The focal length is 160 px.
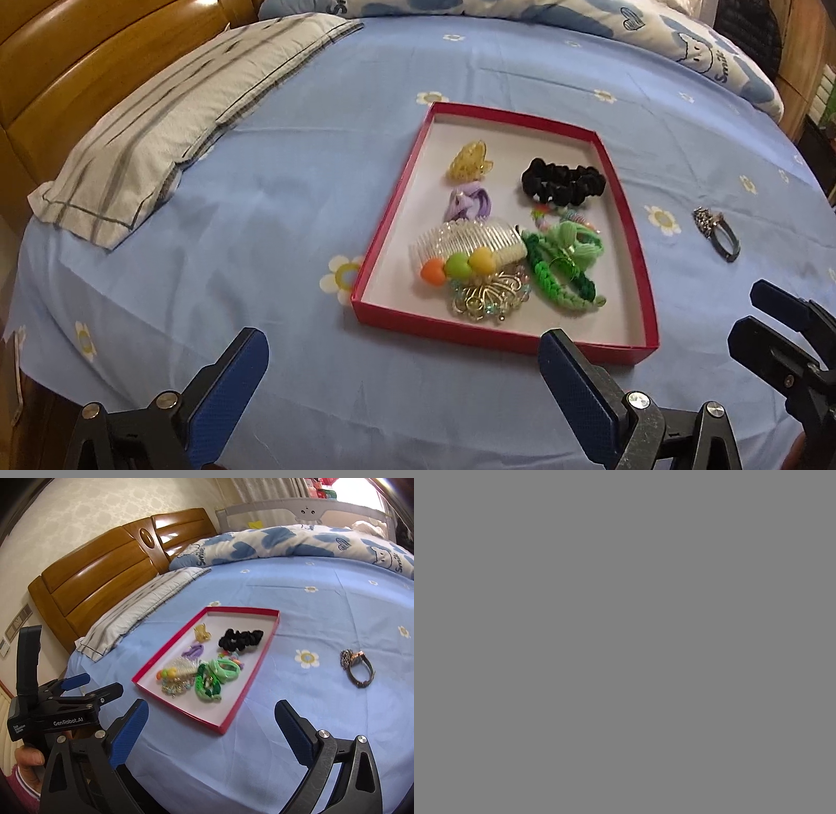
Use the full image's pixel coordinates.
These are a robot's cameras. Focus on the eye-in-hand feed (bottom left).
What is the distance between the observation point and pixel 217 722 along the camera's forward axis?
21.3 centimetres

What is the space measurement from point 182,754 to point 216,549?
1.019 m

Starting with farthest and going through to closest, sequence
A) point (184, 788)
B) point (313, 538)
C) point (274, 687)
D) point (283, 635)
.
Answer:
point (313, 538), point (283, 635), point (274, 687), point (184, 788)

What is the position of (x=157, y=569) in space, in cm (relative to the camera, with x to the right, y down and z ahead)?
(-39.6, -64.0, 101.7)

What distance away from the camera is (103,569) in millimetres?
722

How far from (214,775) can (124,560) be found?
117.3cm

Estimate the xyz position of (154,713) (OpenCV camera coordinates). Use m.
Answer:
(-0.096, 0.100, 0.251)

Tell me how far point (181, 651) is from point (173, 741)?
209 mm

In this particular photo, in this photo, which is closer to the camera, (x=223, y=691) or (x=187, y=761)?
(x=187, y=761)

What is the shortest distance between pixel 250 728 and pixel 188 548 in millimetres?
1184

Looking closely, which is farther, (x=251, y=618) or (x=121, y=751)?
(x=251, y=618)

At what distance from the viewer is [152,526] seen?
2.910ft

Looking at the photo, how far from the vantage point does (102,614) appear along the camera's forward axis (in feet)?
2.565

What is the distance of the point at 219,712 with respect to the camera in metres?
0.225

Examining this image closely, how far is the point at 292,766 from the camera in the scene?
5.22 inches

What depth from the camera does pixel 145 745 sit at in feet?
0.683

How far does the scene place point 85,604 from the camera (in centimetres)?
68.5
